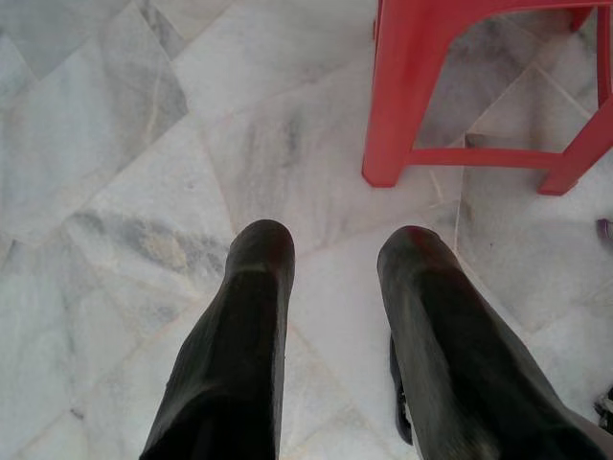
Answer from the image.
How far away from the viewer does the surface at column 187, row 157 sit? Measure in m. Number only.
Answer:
0.772
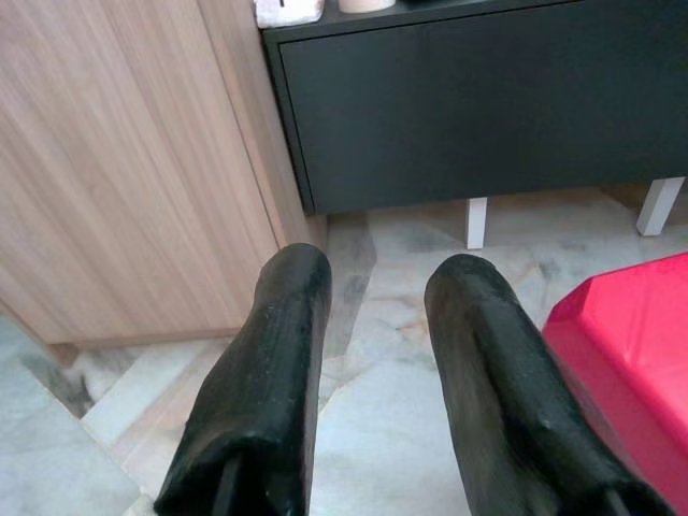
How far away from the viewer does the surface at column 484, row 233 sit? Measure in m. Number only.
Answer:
1.100
